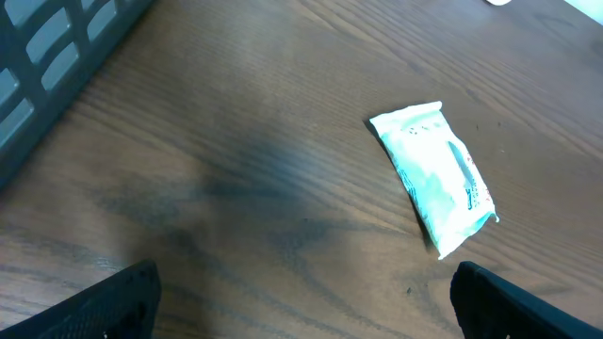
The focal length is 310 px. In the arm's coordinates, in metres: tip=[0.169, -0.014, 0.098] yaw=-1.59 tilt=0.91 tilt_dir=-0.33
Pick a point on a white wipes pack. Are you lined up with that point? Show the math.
White wipes pack: at (434, 165)
Going straight down, the gripper lands at: (238, 287)
Offset right in the picture ≈ 0.143 m
Offset up in the picture ≈ 0.095 m
Picture right, in the arm's axes = (cos(yaw), sin(yaw)) = (cos(-1.59), sin(-1.59)) = (-0.019, -1.000)
Picture up, in the arm's axes = (-sin(yaw), cos(yaw)) = (1.000, -0.019)
Move = offset right × picture right + offset up × picture up = 0.143 × (-0.019, -1.000) + 0.095 × (1.000, -0.019) = (0.092, -0.145) m
Goal = tip + move = (0.169, -0.014) + (0.092, -0.145) = (0.261, -0.159) m
Length of the move = √(0.092² + (-0.145)²) = 0.172 m
Lined up (within 0.02 m)? 0.172 ≥ 0.02, so no
